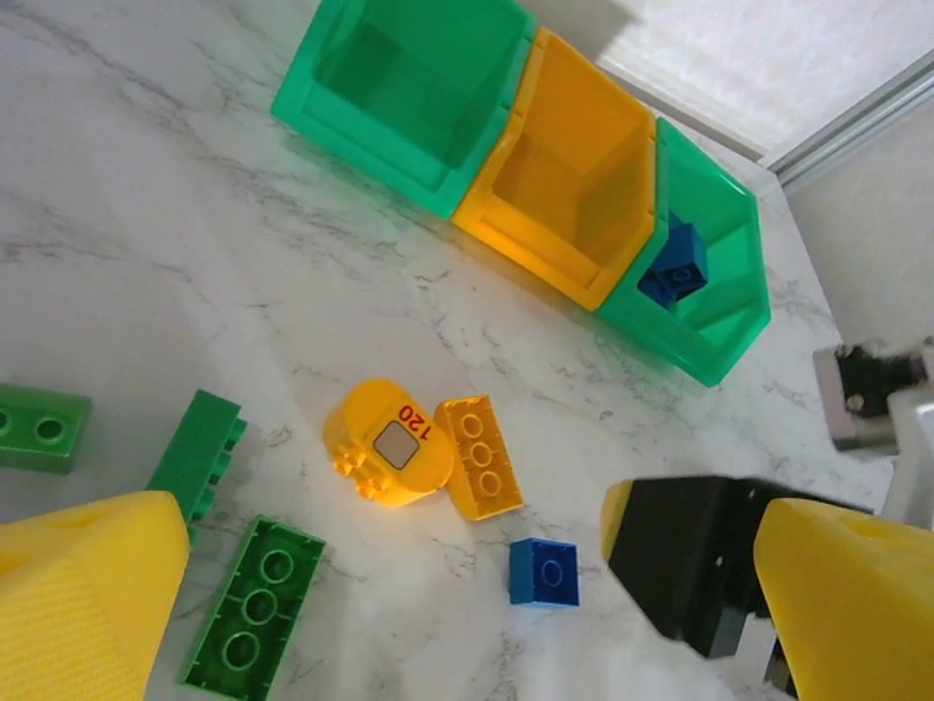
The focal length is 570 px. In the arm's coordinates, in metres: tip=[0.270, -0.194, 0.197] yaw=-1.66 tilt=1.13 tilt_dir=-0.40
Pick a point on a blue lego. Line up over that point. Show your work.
Blue lego: at (674, 270)
Spot straight below the gripper: (237, 605)
Offset right in the picture ≈ 0.270 m
Offset up in the picture ≈ 0.253 m
Picture right, in the arm's axes = (cos(yaw), sin(yaw)) = (cos(-1.66), sin(-1.66)) = (-0.089, -0.996)
Picture up, in the arm's axes = (-sin(yaw), cos(yaw)) = (0.996, -0.089)
Move = offset right × picture right + offset up × picture up = 0.270 × (-0.089, -0.996) + 0.253 × (0.996, -0.089) = (0.228, -0.291) m
Goal = tip + move = (0.270, -0.194) + (0.228, -0.291) = (0.498, -0.485) m
Distance to move = √(0.228² + (-0.291)²) = 0.370 m
Lined up before the move (within 0.02 m)? 0.370 ≥ 0.02, so no
